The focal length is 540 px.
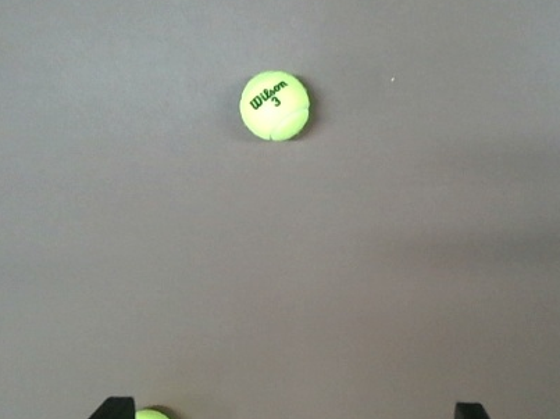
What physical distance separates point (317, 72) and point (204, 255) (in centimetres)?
23.9

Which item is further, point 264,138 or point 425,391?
point 425,391

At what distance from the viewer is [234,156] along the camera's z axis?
0.597 metres

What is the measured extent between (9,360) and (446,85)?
24.06 inches

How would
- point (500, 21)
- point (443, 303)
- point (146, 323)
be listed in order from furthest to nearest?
point (146, 323) > point (443, 303) > point (500, 21)

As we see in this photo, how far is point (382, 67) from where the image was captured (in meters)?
0.557

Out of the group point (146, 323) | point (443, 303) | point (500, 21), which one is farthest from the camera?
point (146, 323)

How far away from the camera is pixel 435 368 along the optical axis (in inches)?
23.97

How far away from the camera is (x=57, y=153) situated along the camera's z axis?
2.051ft

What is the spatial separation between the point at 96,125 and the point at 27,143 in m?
0.084

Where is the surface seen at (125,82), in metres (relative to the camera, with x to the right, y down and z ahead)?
(-0.164, -0.136, 0.599)

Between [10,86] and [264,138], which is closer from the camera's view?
[264,138]

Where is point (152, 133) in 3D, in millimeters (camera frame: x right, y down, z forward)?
(-138, -82, 605)

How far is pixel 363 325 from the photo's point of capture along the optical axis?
0.612 m

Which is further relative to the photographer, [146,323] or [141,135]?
[146,323]

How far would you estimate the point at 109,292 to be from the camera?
64.8cm

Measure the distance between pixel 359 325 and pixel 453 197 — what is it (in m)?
0.181

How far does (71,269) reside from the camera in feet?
2.132

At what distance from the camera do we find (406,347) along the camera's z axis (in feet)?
1.999

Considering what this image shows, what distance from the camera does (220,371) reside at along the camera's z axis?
0.648m

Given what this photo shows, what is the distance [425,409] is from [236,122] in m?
0.399

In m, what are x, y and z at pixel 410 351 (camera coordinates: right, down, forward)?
(0.152, 0.166, 0.609)

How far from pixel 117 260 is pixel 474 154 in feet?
1.373
